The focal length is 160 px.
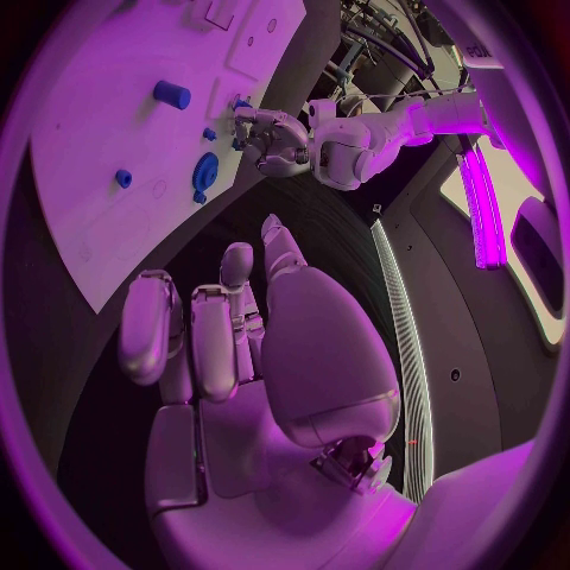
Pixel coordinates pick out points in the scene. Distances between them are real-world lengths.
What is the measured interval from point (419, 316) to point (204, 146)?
193.2 cm

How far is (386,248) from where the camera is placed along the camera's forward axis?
2.20 m

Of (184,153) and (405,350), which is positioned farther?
(405,350)

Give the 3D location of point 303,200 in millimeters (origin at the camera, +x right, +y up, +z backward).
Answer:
(246, 720, -1603)

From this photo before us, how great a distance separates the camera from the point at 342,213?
85.40 inches

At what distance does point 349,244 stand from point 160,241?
188.7 centimetres

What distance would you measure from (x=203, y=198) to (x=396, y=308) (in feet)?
6.68

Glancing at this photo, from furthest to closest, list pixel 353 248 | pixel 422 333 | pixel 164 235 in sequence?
pixel 353 248
pixel 422 333
pixel 164 235

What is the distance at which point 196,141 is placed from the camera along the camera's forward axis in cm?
18.4

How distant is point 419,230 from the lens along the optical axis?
1675mm

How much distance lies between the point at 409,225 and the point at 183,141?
110.43 inches

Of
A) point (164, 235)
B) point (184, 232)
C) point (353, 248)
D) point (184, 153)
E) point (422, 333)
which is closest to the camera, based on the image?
point (184, 153)

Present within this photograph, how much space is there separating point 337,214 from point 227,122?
2078 mm

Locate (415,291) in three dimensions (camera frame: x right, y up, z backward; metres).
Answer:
(1.526, -0.063, -1.432)

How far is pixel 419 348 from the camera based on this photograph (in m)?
1.12

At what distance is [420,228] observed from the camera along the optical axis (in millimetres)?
1672

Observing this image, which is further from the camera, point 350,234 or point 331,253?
point 350,234

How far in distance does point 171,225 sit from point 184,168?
87mm

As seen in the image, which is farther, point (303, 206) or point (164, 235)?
point (303, 206)

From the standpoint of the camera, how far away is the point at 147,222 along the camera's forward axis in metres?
0.18

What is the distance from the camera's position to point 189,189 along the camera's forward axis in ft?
0.78

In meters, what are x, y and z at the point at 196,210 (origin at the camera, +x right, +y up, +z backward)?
(-0.179, 0.127, -0.302)

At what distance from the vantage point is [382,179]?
240.1 cm
